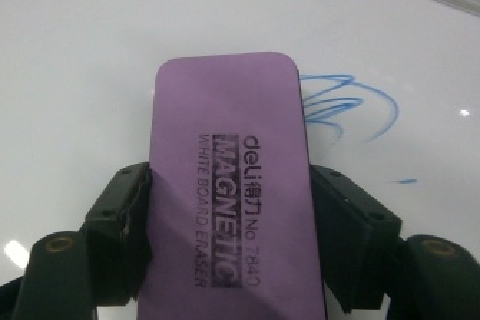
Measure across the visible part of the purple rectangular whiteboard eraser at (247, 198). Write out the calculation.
True size ≈ 4.3 cm
Endpoints: (151, 198), (311, 198)
Size in the image = 311 - 151 = 160 px
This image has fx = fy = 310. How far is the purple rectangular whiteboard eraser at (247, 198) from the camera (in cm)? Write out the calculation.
Depth = focal length · true size / size in the image = 310 · 4.3 / 160 = 8.3 cm
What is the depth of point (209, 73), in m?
0.094
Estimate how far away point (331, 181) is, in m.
0.082
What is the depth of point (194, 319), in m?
0.076
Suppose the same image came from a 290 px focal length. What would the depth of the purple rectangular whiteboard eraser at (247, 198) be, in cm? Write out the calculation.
Depth = focal length · true size / size in the image = 290 · 4.3 / 160 = 7.8 cm
